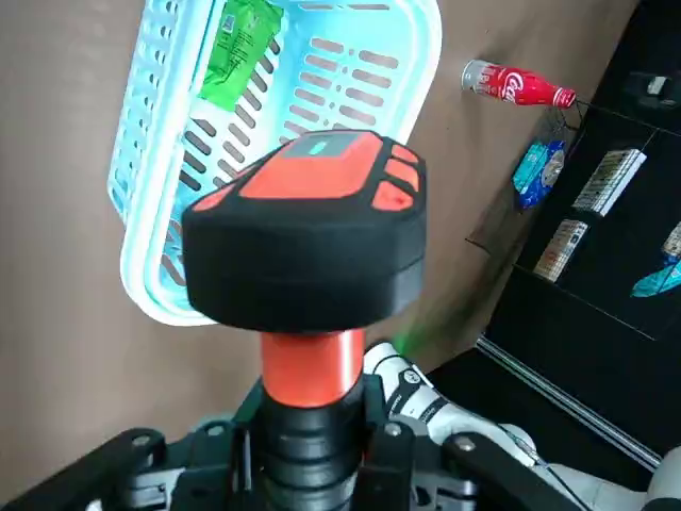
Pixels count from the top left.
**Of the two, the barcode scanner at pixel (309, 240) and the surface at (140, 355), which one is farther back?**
The surface at (140, 355).

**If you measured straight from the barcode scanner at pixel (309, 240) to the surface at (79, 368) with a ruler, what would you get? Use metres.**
0.525 m.

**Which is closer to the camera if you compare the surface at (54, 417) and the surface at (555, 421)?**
The surface at (54, 417).

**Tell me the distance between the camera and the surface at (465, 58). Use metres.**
0.690 m.

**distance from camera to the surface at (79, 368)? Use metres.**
0.487 m.

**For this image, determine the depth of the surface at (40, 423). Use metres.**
0.487 m.

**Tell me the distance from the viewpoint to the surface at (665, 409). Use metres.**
1.113 m.

